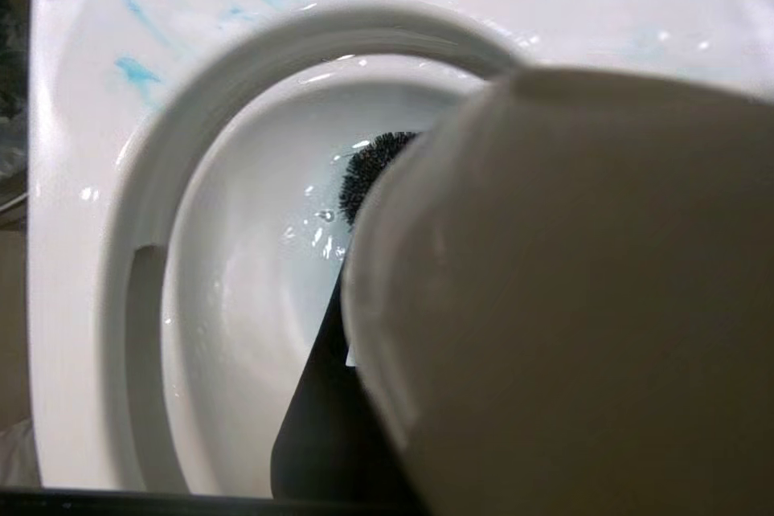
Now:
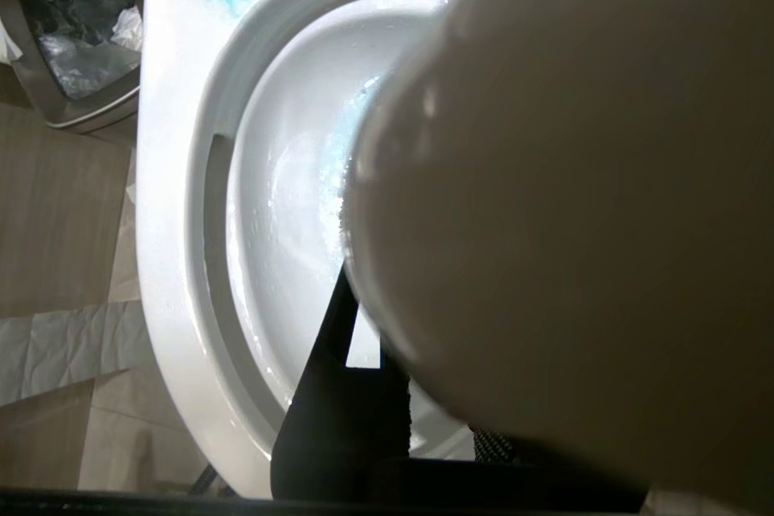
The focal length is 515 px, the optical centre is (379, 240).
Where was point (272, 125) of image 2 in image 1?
[217, 221]
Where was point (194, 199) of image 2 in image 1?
[109, 342]
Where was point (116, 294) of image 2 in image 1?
hidden
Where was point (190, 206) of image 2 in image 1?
[104, 353]
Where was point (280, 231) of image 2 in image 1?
[235, 346]
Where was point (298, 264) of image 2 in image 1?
[261, 386]
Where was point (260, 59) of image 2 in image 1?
[192, 147]
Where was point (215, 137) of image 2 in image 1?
[138, 251]
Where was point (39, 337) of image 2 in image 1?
out of view
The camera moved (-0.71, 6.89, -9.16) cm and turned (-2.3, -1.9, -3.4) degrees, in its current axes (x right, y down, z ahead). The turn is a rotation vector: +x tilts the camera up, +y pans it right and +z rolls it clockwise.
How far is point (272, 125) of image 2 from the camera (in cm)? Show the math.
Same point in image 1: (217, 221)
Lens distortion: small
Corrected for the turn = (217, 221) rotated by (2.3, 1.9, 3.4) degrees = (237, 192)
Disparity in y = 192 - 125 = 67 px
Pixels from centre = 192 - 240 = -48 px
Depth = (focal length * move down - pixels from centre * move ahead) / disparity = (515 * 6.89 - (-48) * (-9.16)) / 67 = (3548.35 - 439.68) / 67 = 3108.67 / 67 = 46.4 cm
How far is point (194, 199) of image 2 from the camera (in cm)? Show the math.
Same point in image 1: (109, 342)
Lens distortion: small
Corrected for the turn = (109, 342) rotated by (2.3, 1.9, 3.4) degrees = (127, 304)
Disparity in y = 304 - 199 = 105 px
Pixels from centre = 304 - 240 = 64 px
Depth = (focal length * move down - pixels from centre * move ahead) / disparity = (515 * 6.89 - 64 * (-9.16)) / 105 = (3548.35 - (-586.24)) / 105 = 4134.59 / 105 = 39.4 cm
